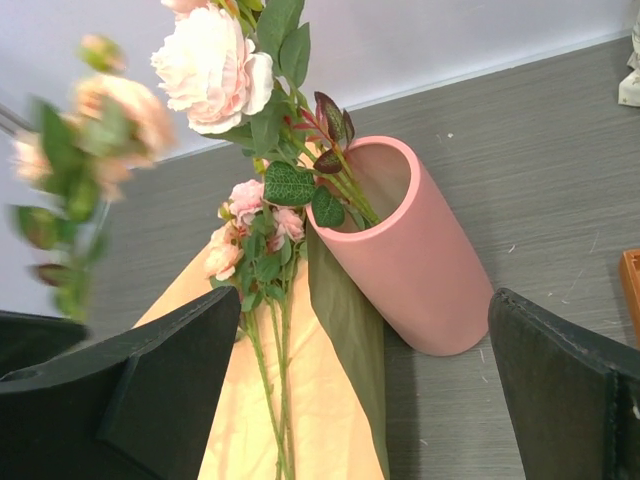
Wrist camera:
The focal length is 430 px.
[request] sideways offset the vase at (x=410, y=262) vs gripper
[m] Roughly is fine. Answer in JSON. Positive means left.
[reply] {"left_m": -0.03}
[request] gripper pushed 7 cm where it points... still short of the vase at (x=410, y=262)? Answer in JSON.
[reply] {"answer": true}
